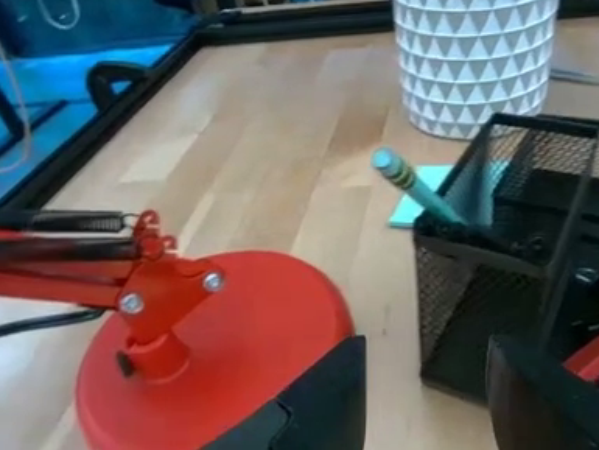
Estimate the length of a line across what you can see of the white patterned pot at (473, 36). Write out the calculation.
Real span ≈ 11.9 cm
Edges: (400, 65), (548, 65)
Apparent span = 548 − 400 = 148 px
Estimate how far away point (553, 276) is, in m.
0.191
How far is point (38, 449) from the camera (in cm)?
25.1
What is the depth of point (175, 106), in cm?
55.7
